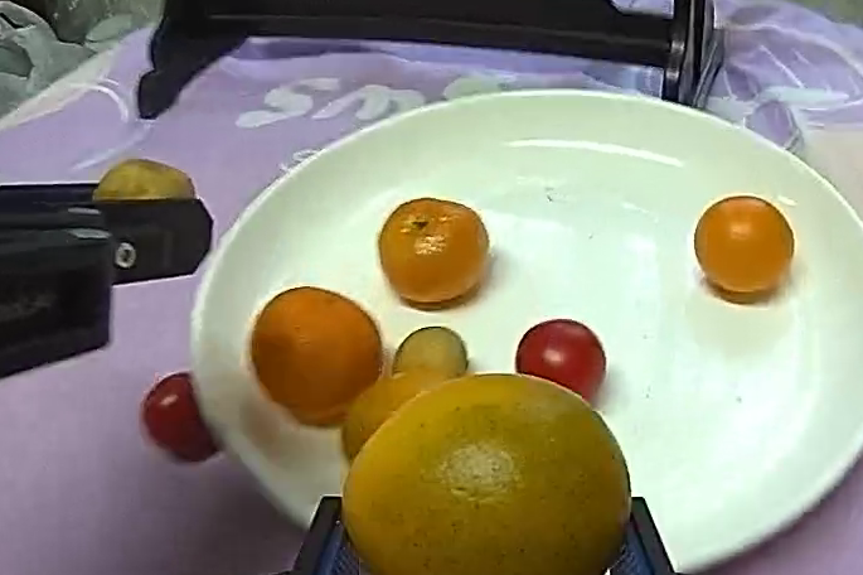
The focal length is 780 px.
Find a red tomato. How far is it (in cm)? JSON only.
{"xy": [561, 353], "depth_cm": 24.7}
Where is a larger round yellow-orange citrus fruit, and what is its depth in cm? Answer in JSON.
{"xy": [484, 501], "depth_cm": 9.9}
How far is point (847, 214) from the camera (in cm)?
28.4
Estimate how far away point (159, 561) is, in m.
0.233
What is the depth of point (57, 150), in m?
0.440
